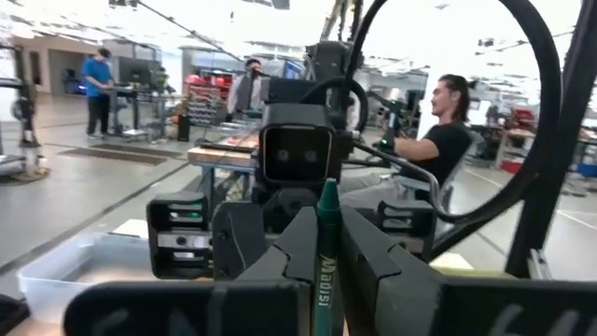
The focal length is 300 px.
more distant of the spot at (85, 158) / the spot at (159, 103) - The spot at (159, 103).
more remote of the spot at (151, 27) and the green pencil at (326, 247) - The spot at (151, 27).
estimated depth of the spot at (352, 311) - 0.07 m.
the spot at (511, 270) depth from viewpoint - 0.51 m.
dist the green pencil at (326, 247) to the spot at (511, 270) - 0.57 m.
